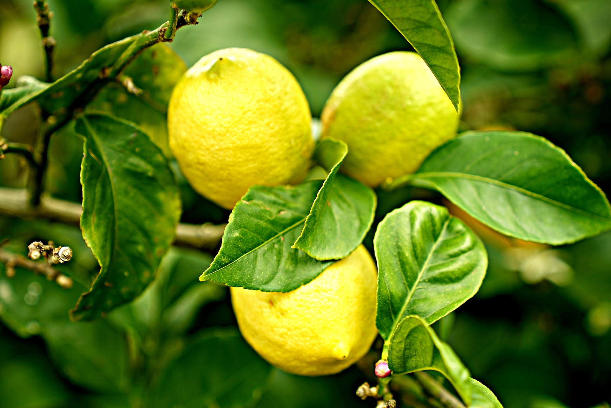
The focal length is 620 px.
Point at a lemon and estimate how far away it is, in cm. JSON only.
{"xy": [239, 125], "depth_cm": 25.2}
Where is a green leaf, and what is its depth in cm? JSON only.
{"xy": [124, 210], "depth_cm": 26.8}
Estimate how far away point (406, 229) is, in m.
0.258
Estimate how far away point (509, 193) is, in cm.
28.4
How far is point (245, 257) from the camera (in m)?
0.234
